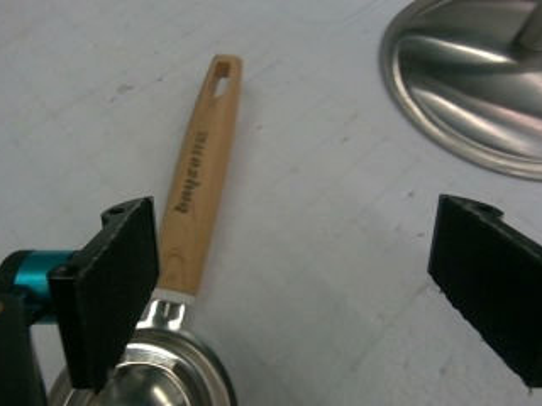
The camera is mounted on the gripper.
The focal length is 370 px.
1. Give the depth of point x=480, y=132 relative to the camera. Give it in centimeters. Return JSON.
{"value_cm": 18.8}
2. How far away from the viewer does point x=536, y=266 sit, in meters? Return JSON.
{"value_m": 0.068}
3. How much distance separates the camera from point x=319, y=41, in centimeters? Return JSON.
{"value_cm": 22.5}
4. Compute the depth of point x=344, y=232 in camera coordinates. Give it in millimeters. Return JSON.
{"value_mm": 168}
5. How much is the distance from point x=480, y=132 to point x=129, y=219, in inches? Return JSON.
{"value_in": 7.0}
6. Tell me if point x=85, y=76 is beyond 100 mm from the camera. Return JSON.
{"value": true}
